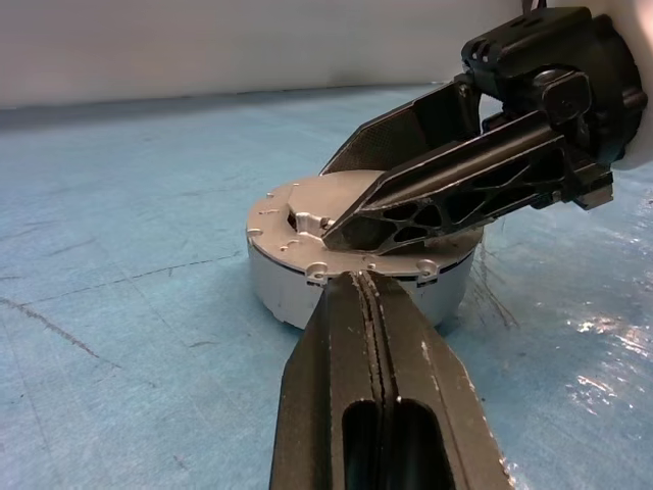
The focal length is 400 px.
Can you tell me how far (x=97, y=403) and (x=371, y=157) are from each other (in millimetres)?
142

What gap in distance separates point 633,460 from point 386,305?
107mm

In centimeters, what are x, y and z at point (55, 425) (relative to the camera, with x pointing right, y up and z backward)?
(-8.1, -5.4, -12.1)

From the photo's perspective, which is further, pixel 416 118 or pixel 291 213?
pixel 416 118

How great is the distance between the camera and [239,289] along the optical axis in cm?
18.5

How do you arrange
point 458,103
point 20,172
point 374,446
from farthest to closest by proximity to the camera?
point 20,172
point 458,103
point 374,446

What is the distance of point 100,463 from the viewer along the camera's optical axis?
112 mm

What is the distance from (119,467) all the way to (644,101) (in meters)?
0.188

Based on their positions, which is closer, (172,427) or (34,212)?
(172,427)

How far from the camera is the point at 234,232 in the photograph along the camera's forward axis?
230 millimetres

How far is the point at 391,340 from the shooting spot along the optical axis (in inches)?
2.72

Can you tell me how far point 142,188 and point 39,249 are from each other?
0.087 meters

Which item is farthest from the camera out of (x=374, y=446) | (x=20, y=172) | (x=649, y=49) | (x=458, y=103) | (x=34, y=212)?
(x=20, y=172)

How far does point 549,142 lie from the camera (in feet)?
0.374

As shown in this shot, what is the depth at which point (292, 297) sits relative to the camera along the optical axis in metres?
0.140

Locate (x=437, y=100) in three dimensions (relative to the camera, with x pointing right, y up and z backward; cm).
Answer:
(4.8, 6.3, -17.2)

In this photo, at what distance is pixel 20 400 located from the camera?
128mm

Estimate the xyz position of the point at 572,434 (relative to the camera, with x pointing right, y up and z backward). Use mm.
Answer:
(80, -60, -127)

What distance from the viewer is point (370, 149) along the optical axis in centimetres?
18.1

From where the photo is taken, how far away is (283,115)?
18.98 inches

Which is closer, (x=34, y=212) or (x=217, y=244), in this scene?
(x=217, y=244)

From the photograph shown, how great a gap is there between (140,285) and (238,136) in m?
0.250

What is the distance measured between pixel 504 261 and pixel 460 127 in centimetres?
8.1
